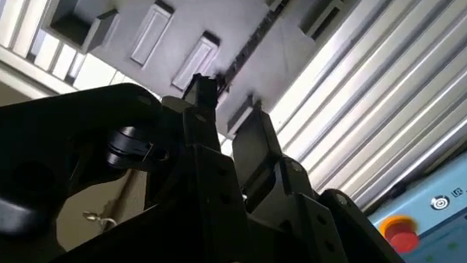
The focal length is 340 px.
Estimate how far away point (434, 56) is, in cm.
29.9
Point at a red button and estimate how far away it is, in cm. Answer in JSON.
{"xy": [401, 235], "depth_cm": 33.1}
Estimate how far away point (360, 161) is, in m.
0.352
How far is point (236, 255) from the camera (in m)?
0.067
